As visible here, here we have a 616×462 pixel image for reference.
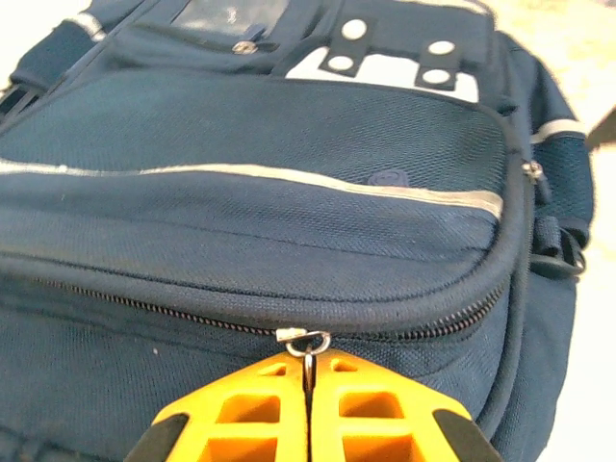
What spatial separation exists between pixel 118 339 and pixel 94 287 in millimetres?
27

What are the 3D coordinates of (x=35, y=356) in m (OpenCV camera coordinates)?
(-0.089, 0.042, 0.123)

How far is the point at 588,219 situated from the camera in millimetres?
207

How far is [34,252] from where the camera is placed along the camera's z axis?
10.3cm

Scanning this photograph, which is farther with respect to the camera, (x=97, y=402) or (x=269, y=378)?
(x=97, y=402)

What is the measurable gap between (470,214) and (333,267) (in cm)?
4.2

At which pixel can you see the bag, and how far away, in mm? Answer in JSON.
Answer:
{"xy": [289, 192], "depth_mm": 109}

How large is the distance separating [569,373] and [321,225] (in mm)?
201

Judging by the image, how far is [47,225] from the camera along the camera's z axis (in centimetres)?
11.3

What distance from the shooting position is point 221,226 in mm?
107

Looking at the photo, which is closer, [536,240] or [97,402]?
[97,402]

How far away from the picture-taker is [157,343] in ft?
0.364

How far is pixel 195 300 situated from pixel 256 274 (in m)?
0.015

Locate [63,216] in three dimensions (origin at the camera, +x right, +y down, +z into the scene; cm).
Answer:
(-7.6, -0.4, 11.8)

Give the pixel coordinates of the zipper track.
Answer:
(143,307)

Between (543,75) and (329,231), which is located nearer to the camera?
(329,231)

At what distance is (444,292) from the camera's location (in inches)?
3.38

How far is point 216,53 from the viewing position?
0.244 meters

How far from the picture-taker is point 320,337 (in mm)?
86
